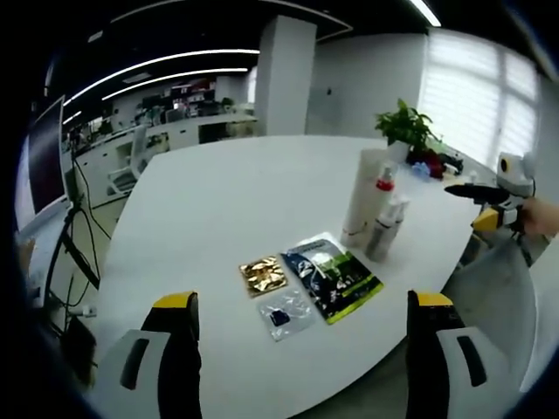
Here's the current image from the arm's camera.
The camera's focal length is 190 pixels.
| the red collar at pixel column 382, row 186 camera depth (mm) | 297 |
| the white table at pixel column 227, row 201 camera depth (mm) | 443 |
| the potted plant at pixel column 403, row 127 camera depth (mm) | 862 |
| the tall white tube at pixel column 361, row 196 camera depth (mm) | 283 |
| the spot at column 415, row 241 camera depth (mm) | 373 |
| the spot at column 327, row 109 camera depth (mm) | 2944 |
